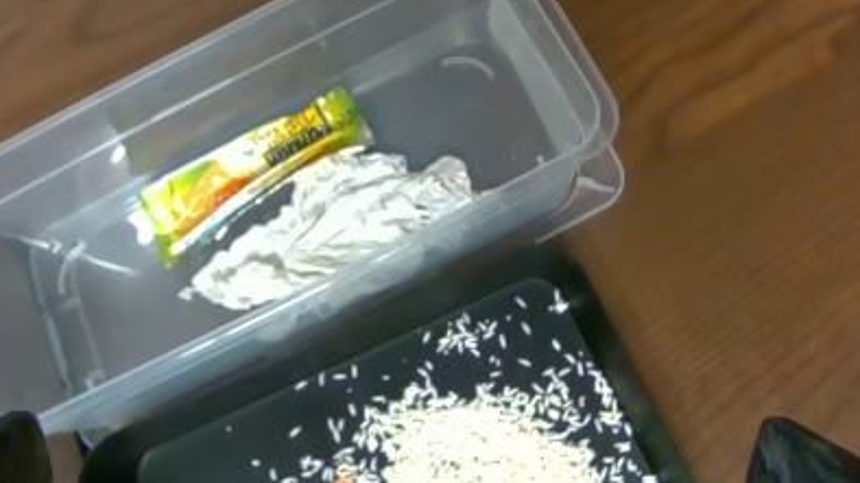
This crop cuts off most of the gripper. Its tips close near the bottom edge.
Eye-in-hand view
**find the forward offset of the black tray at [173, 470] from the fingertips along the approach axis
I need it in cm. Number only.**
21.4

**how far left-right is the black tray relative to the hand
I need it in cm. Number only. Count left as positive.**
+11.6

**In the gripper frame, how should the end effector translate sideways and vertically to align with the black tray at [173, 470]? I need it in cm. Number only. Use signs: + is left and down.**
+11.6, +20.8

